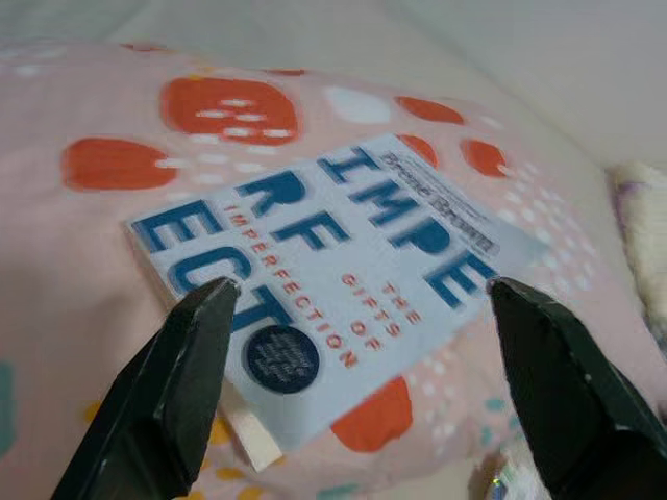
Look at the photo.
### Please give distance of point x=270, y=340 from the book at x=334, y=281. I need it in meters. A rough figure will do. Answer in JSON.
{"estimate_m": 0.04}

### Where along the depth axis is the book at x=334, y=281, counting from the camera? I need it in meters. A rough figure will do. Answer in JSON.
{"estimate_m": 0.20}

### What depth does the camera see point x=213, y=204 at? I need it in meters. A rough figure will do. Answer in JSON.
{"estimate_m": 0.22}

